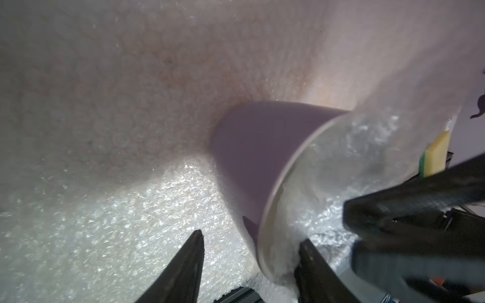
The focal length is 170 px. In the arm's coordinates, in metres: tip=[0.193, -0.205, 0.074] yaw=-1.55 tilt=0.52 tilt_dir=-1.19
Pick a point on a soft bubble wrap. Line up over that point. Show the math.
Soft bubble wrap: at (105, 209)
Spot straight below the gripper: (243, 243)
Gap right in the image ≈ -0.073 m
Gap up in the image ≈ 0.005 m
Image right, in the arm's axes = (cos(yaw), sin(yaw)) = (cos(-1.55), sin(-1.55)) = (0.021, -1.000)
Image up, in the arm's axes = (-sin(yaw), cos(yaw)) = (1.000, 0.021)
Move = gap right · image right + gap up · image up = -0.073 · (0.021, -1.000) + 0.005 · (1.000, 0.021) = (0.003, 0.073) m
New position = tip + move = (0.193, -0.205) + (0.003, 0.073) = (0.196, -0.132) m
Distance to move = √(0.003² + 0.073²) = 0.073 m
Lined up before moving (within 0.02 m)? 0.073 ≥ 0.02, so no
